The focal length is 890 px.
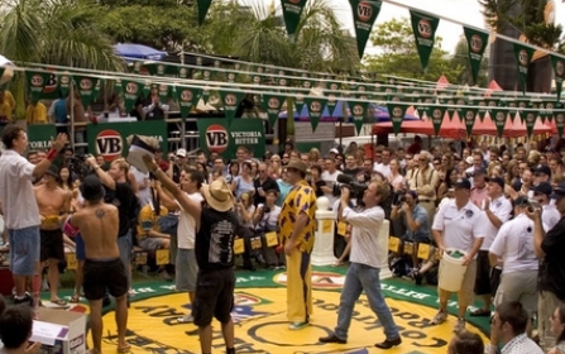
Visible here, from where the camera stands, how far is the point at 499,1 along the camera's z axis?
1534cm

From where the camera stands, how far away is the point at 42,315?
8.12 meters

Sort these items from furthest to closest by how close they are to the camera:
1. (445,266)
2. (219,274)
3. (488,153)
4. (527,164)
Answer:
(488,153), (527,164), (445,266), (219,274)

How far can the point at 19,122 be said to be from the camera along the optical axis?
1782 centimetres

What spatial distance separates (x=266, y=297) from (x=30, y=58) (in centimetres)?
1152

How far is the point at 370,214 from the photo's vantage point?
9556 millimetres

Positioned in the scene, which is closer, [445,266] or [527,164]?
[445,266]

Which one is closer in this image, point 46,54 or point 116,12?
point 46,54

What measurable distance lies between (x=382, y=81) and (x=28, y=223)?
18381 mm

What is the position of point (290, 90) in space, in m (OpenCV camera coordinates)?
(0.14, -1.64, 16.94)

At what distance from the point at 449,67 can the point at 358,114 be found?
44.5 meters

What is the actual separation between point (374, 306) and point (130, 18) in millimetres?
32111

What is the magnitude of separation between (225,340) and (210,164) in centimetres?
878

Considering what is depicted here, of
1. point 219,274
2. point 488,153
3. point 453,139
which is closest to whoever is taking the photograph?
point 219,274

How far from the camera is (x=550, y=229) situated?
9.51 metres

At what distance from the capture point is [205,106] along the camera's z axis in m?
21.7

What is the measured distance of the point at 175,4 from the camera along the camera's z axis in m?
42.0

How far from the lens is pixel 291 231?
400 inches

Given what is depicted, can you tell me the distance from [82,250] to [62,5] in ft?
45.7

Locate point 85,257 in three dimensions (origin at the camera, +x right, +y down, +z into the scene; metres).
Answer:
(-2.02, 0.82, 9.01)

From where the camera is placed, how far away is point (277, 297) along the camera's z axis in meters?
12.1

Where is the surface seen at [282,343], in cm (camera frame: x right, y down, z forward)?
(0, 183, 988)

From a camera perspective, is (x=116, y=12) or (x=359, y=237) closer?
(x=359, y=237)
